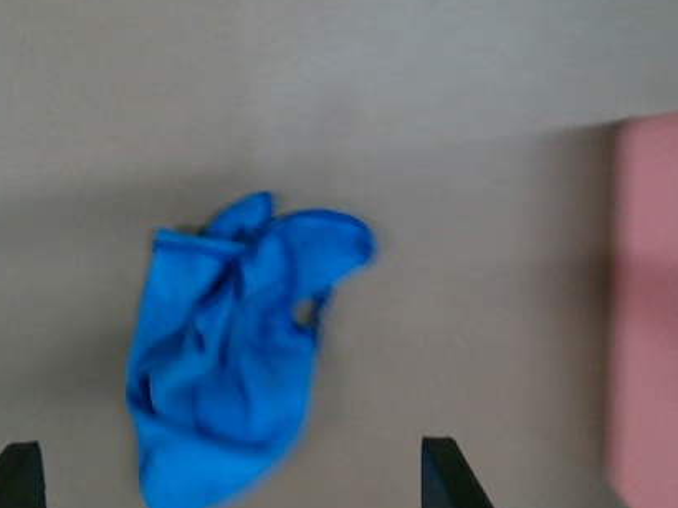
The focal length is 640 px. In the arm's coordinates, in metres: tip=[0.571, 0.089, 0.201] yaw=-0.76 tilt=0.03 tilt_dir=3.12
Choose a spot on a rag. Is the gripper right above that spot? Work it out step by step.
Rag: pixel (235, 361)
Going straight down, the gripper lands at: (256, 295)
Offset right in the picture ≈ -0.011 m
Offset up in the picture ≈ -0.034 m
Picture right, in the arm's axes = (cos(yaw), sin(yaw)) = (cos(-0.76), sin(-0.76)) = (0.725, -0.689)
Picture up, in the arm's axes = (-sin(yaw), cos(yaw)) = (0.689, 0.725)
Move = offset right · picture right + offset up · picture up = -0.011 · (0.725, -0.689) + (-0.034) · (0.689, 0.725) = (-0.031, -0.017) m
Target = tip + move = (0.571, 0.089) + (-0.031, -0.017) = (0.540, 0.072) m
Distance to move = √((-0.031)² + (-0.017)²) = 0.035 m
Lined up (within 0.02 m)? 0.035 ≥ 0.02, so no
